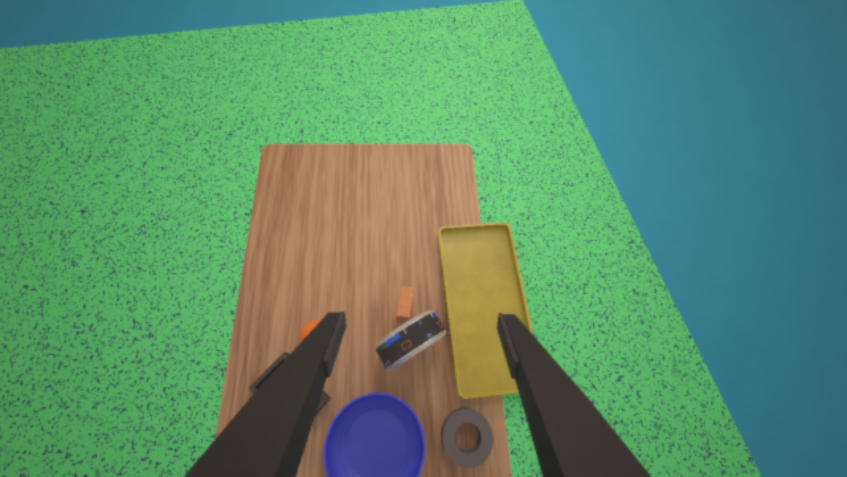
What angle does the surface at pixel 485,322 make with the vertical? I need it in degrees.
90

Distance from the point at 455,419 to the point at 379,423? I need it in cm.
9.3

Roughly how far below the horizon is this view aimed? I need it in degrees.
68

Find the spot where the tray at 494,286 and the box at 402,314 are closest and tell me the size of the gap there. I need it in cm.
4.6

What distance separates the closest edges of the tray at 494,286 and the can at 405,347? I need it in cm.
1.6

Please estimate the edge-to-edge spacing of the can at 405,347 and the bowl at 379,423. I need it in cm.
2.6

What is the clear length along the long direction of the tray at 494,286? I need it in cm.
22.7

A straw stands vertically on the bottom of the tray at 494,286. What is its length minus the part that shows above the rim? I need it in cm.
1.2

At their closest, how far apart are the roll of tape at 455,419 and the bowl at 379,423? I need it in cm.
2.3

